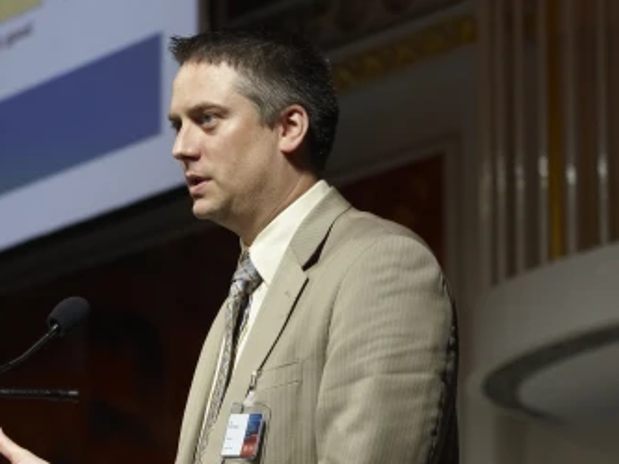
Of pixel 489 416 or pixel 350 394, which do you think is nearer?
pixel 350 394

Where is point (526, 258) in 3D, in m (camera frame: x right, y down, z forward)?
(0.56, 0.07, 11.24)

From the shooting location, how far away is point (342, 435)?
4503mm

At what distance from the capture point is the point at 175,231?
13.6m

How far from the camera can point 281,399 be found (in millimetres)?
4791

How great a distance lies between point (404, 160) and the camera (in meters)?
12.6

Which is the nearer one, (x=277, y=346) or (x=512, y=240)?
(x=277, y=346)

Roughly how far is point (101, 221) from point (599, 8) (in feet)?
4.31

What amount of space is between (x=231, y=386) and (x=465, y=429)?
708cm

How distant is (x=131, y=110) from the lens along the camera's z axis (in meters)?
10.2

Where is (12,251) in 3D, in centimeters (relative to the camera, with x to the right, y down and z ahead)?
(-73, 5, 1070)

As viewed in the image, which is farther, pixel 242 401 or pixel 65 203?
pixel 65 203

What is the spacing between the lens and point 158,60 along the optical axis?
33.1 ft

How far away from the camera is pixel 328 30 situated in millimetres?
12792

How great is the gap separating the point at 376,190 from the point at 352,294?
8006 millimetres

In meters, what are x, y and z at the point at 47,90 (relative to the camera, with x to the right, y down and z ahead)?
(-0.65, -0.35, 10.72)

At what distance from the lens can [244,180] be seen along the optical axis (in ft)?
16.7

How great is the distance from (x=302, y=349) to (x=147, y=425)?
28.8 ft

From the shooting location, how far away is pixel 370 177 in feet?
41.8

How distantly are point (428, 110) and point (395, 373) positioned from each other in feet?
25.9

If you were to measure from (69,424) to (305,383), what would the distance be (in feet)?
29.3
